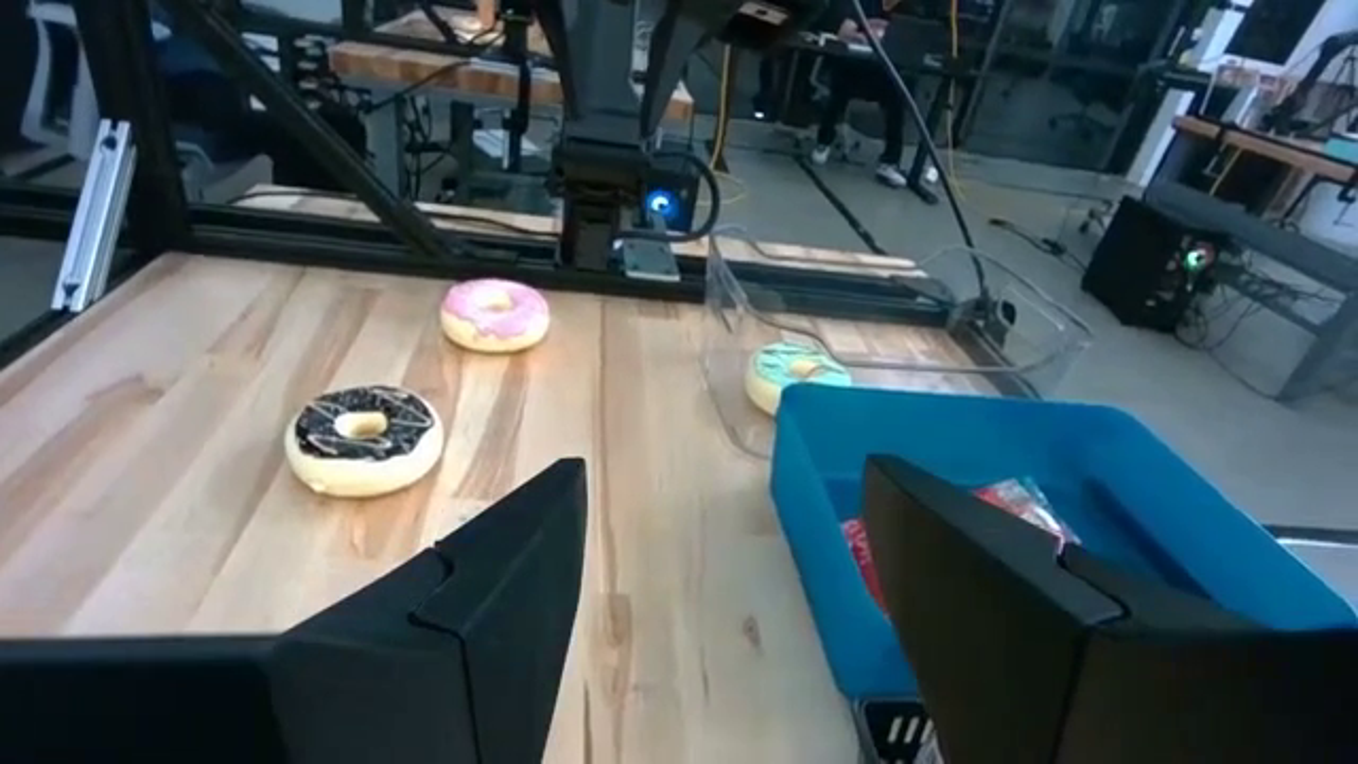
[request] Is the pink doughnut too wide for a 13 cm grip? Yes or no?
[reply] no
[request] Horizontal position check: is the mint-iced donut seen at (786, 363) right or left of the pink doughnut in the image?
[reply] right
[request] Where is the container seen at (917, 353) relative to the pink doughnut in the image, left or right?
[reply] right
